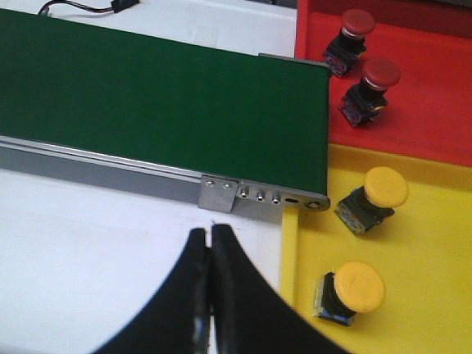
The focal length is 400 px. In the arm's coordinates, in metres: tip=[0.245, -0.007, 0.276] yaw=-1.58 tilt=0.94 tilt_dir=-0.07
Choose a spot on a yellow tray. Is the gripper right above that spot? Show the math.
Yellow tray: at (431, 289)
Spot straight below the gripper: below the image
Error right in the image: about 0.221 m
Error up in the image: about 0.058 m
Image right, in the arm's axes = (cos(yaw), sin(yaw)) = (cos(-1.58), sin(-1.58)) = (-0.009, -1.000)
Image up, in the arm's axes = (-sin(yaw), cos(yaw)) = (1.000, -0.009)
Move = error right * image right + error up * image up = 0.221 * (-0.009, -1.000) + 0.058 * (1.000, -0.009) = (0.056, -0.222) m
Target = tip + move = (0.245, -0.007) + (0.056, -0.222) = (0.301, -0.229) m
Length of the move = sqrt(0.056^2 + (-0.222)^2) = 0.229 m
Lined up (within 0.02 m)? 0.229 >= 0.02, so no
